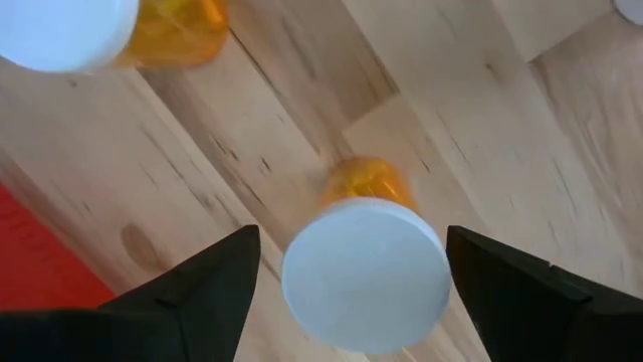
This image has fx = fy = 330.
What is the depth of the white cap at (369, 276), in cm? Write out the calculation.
Physical size ≈ 4.3 cm
Edges: (280, 276), (450, 276)
Size in pixels = 450 − 280 = 170 px
Distance from the camera = focal length × physical size ÷ size in pixels = 330 × 4.3 ÷ 170 = 8.3 cm
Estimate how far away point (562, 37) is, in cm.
11.8
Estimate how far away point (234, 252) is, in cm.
8.4
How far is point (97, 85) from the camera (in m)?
0.149
